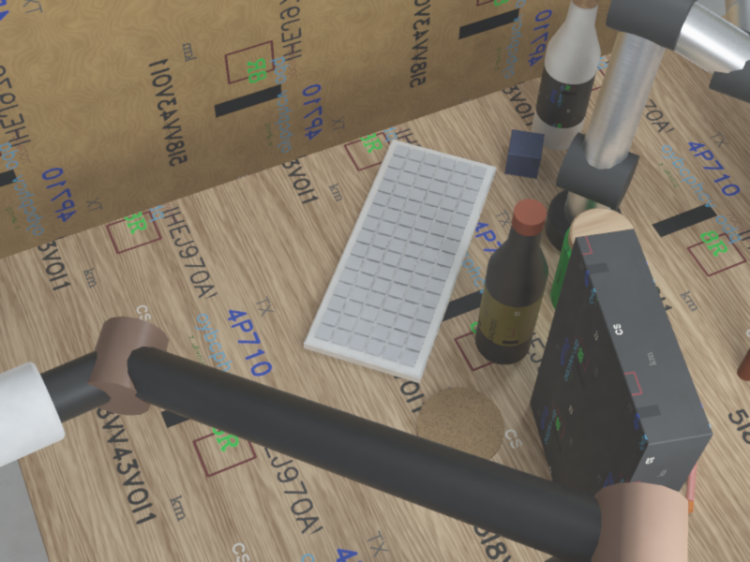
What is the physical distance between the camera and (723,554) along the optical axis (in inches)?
43.51

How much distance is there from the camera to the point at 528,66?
1.80 metres

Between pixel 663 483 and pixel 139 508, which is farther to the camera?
pixel 139 508

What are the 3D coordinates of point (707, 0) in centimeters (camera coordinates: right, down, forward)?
(80.9, -68.3, 278.2)

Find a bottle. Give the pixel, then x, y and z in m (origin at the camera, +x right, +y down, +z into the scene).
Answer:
(514, 288), at (0.134, 0.008, 1.099)

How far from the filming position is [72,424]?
1.17 meters

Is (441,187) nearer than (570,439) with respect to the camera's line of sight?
No

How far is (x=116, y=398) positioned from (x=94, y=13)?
1.870 ft

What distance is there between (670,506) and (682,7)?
52.2 cm

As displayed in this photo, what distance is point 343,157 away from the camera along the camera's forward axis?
1.37 meters

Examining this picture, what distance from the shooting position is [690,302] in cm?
126.5

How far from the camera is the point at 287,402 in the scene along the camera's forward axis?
88.7 centimetres

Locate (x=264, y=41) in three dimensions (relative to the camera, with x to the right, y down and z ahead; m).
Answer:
(-0.146, -0.317, 1.515)

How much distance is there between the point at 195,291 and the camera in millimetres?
1263

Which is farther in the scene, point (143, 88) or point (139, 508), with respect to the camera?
point (143, 88)

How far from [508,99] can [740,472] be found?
0.54 m

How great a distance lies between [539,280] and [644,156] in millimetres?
357

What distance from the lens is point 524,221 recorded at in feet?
3.40

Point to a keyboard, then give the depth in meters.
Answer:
[401, 261], 1.269 meters
